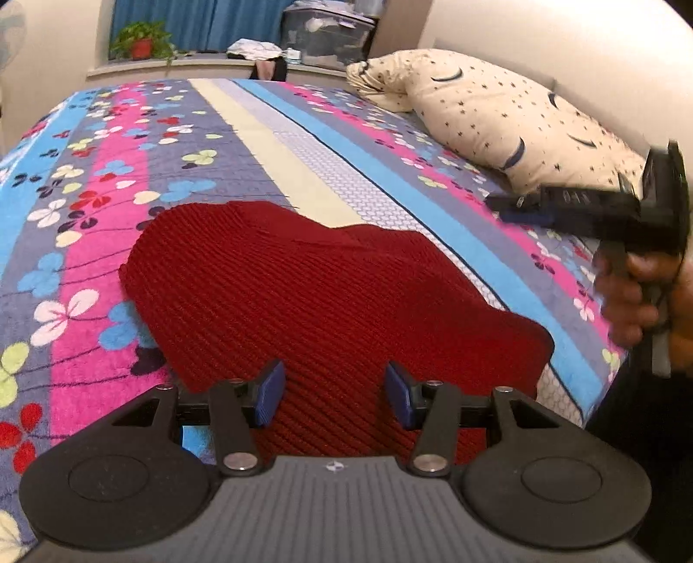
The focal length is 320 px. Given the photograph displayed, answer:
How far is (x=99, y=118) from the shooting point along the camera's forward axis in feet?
1.957

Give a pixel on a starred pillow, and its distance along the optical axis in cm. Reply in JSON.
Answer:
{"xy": [497, 113], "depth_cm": 86.2}

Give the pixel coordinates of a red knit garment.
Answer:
(312,295)

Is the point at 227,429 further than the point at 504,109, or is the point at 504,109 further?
the point at 504,109

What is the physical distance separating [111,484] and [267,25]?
269.3 centimetres

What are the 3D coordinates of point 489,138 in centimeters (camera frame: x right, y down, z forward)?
(48.5, -48.8, 87.5)

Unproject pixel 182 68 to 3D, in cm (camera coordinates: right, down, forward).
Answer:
(-88.9, -126.4, 135.8)

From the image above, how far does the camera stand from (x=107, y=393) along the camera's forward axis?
0.192 m

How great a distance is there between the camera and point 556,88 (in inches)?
42.45

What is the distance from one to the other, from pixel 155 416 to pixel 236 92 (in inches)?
47.53

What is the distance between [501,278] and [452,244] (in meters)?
0.096

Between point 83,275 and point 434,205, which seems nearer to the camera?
point 83,275

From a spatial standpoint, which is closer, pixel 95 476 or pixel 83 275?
pixel 95 476

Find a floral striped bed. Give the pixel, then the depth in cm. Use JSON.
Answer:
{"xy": [108, 182], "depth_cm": 39.5}

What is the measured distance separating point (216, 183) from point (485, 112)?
91.9 centimetres

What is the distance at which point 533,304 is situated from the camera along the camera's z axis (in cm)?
42.9

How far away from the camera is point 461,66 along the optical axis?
1.015 m

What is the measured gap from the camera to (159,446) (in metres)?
0.060

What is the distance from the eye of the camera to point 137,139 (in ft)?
1.745

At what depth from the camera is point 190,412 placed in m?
0.088
